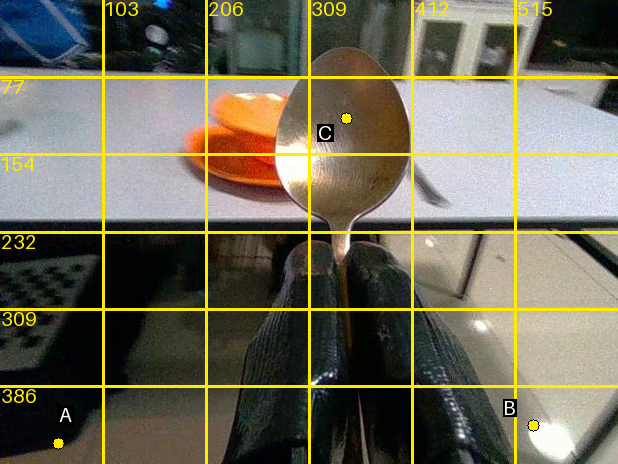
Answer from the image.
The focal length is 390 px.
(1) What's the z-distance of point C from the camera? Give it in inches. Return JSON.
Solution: {"value_in": 5}
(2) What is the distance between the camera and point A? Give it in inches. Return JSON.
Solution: {"value_in": 33}
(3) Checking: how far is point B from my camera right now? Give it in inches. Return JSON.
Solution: {"value_in": 36}
